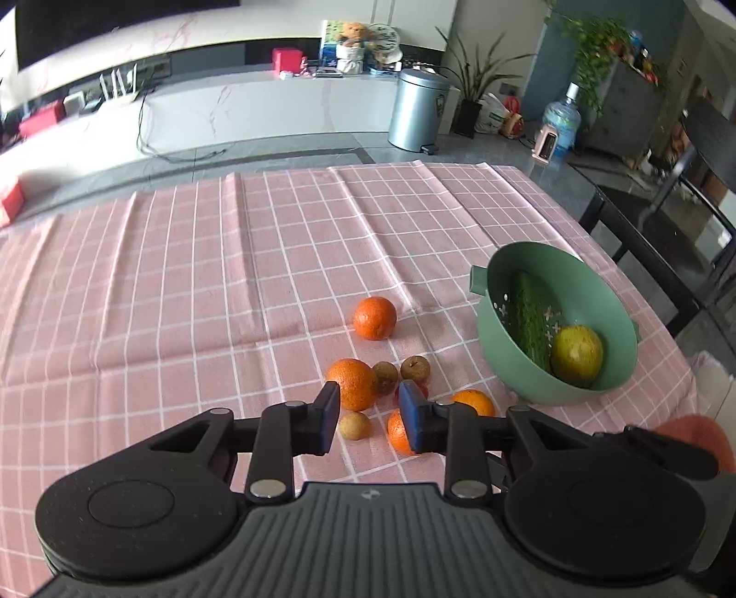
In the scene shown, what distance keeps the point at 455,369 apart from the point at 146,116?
1641 millimetres

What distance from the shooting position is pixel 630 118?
2012 millimetres

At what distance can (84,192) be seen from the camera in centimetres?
108.7

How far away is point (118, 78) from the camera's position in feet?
3.41

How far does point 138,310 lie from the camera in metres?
0.32

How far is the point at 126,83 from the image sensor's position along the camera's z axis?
1077mm

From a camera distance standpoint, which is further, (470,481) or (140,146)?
(140,146)

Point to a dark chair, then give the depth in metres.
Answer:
[644,239], 0.583 metres

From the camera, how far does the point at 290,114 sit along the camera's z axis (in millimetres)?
1442

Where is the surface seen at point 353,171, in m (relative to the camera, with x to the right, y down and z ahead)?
(-0.028, -0.234, 0.561)

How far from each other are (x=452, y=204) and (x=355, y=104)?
1.32m

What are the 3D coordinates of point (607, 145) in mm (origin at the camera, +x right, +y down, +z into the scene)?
(2084, -1419, 2218)

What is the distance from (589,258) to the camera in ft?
1.68

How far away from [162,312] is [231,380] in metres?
0.12

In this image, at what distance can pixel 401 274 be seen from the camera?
40.9 cm

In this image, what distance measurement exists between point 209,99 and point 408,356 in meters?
1.53

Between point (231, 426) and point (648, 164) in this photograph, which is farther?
point (648, 164)

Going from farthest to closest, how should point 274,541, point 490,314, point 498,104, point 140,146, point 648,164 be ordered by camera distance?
1. point 648,164
2. point 498,104
3. point 140,146
4. point 490,314
5. point 274,541
